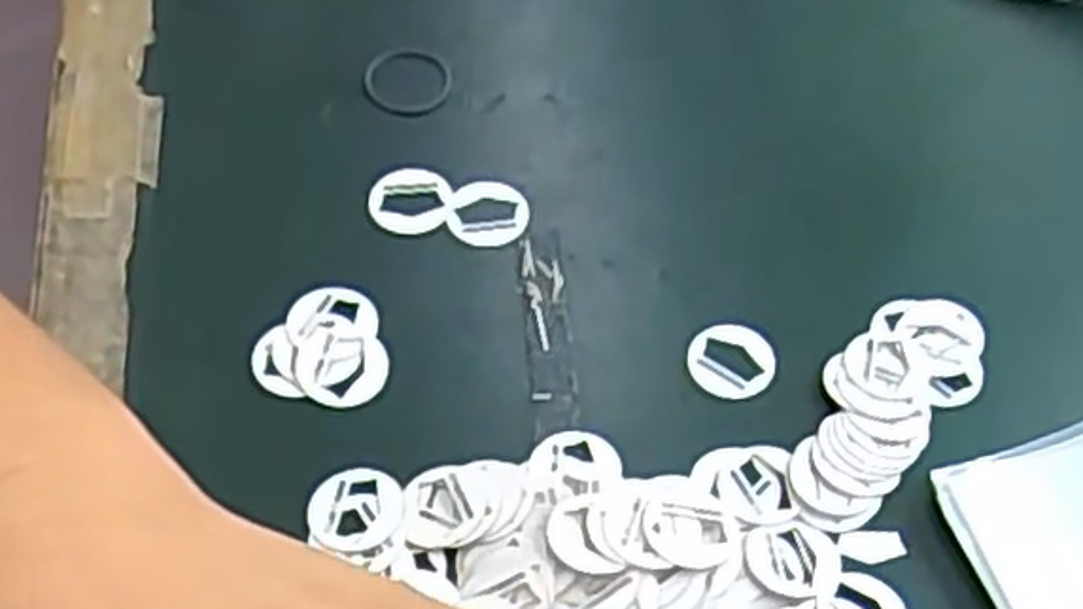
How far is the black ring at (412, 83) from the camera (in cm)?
29.2
